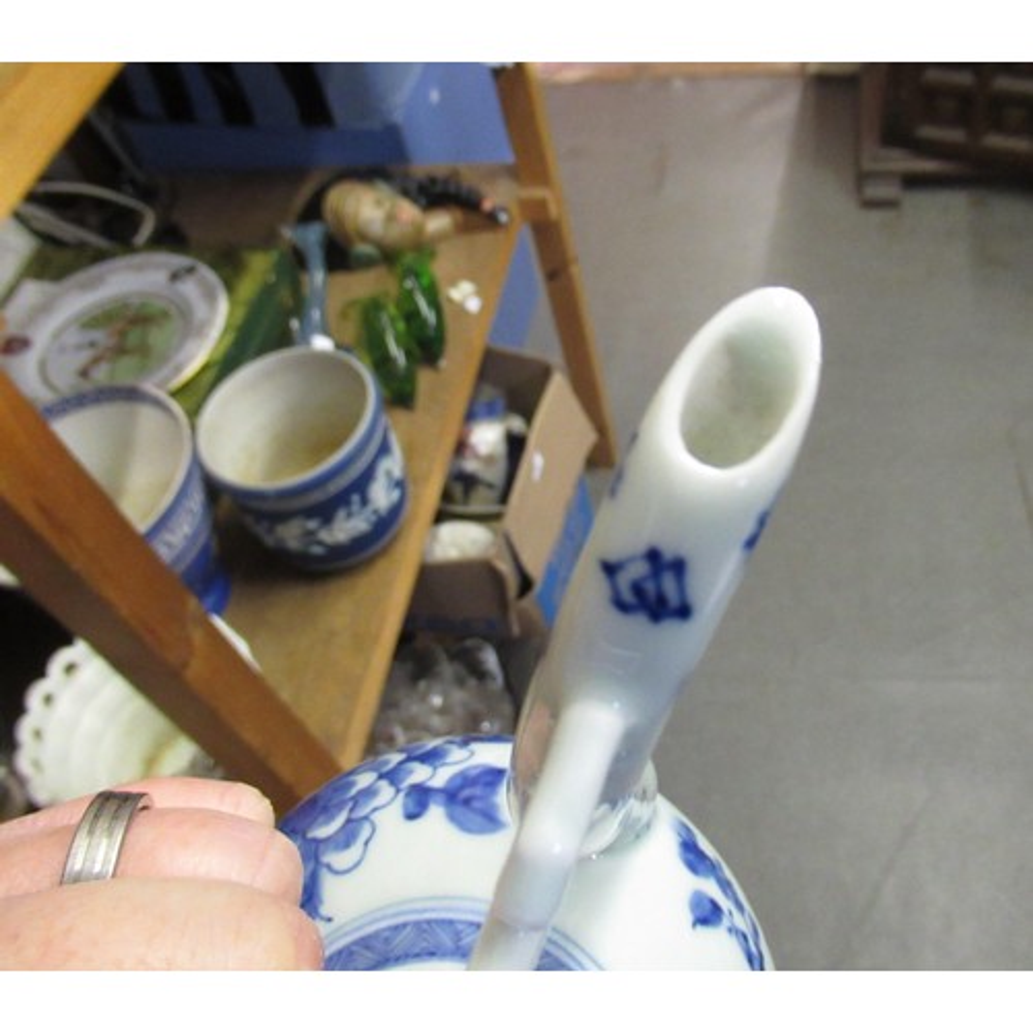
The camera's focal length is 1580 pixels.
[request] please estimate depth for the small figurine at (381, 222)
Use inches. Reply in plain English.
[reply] Along the camera's viewing axis, the small figurine at (381, 222) is 56.0 in out.
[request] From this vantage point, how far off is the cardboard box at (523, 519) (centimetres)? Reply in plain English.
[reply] The distance between the lens and the cardboard box at (523, 519) is 141.8 cm.
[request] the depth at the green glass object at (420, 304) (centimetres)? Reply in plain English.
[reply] In this image, the depth of the green glass object at (420, 304) is roughly 134.6 cm.
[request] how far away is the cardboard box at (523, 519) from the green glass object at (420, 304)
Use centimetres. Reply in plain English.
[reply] The direct distance between the green glass object at (420, 304) and the cardboard box at (523, 519) works out to 21.6 cm.
